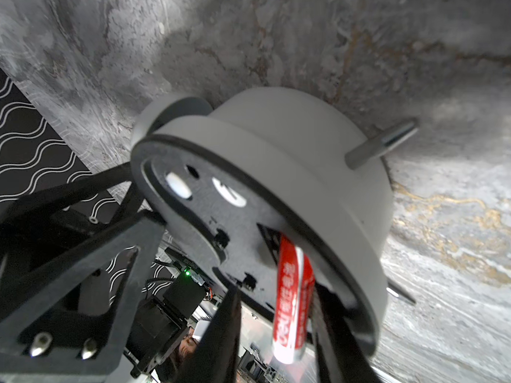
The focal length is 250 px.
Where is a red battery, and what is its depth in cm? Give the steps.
Pixel: (292, 299)
Opposite edges: (276, 299), (311, 302)
Span in pixels = sqrt((311 - 276)**2 + (302 - 299)**2) = 35 px
Actual span ~ 1.2 cm
Distance from the camera = focal length * actual span / span in pixels = 250 * 1.2 / 35 = 8.6 cm
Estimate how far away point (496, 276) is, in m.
0.104
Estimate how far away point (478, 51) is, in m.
0.065
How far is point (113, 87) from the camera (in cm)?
20.6
